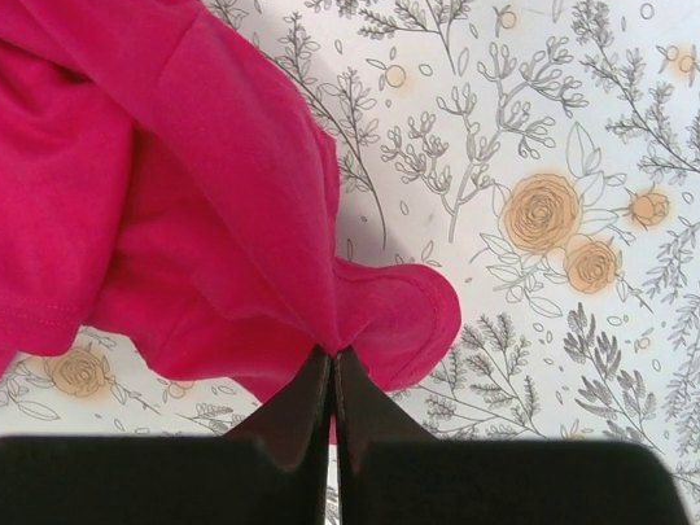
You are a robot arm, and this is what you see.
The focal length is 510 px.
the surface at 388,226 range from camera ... 24.6cm
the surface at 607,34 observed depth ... 23.5cm
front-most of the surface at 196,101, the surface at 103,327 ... the surface at 196,101
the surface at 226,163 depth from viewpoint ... 14.6cm
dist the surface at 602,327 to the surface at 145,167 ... 23.8cm
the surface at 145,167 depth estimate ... 20.4cm
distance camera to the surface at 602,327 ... 27.2cm
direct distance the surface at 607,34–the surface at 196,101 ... 18.9cm
